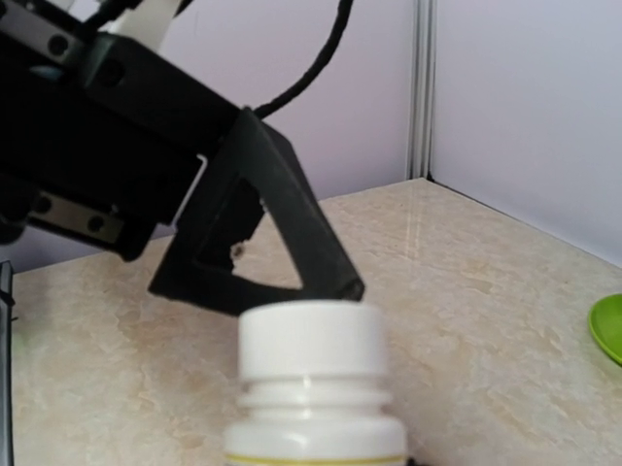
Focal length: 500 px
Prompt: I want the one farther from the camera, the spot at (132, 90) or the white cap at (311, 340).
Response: The spot at (132, 90) is farther.

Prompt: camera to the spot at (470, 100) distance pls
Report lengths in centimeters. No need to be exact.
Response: I'd estimate 81 cm.

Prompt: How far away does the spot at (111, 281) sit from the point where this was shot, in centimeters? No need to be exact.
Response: Estimated at 60 cm.

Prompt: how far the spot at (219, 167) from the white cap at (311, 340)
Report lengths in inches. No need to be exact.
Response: approx 4 in

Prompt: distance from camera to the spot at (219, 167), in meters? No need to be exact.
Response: About 0.16 m from the camera.

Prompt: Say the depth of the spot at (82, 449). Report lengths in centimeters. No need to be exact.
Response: Somewhere near 36 cm.

